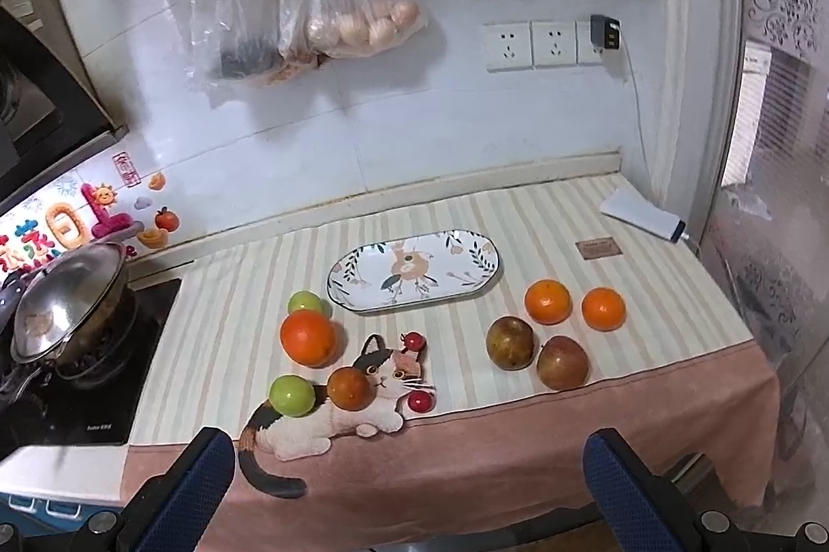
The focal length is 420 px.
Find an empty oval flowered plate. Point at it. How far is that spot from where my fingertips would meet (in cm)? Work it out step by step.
Where the fingertips would meet: at (412, 426), depth ≈ 12.9 cm
Empty oval flowered plate: at (413, 271), depth ≈ 68.5 cm
Ahead = object depth - fingertip depth = 68.5 - 12.9 = 55.6 cm
Right of the fingertips ≈ 0.6 cm
Down from the fingertips ≈ -10.0 cm
Total distance = √(ahead² + right² + down²) = √(55.6² + 0.6² + (-10.0)²) = 56.5 cm
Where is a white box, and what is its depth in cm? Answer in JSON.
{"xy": [644, 214], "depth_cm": 68.1}
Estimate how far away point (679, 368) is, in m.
0.47
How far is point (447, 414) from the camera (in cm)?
50.7
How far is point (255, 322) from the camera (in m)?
0.68
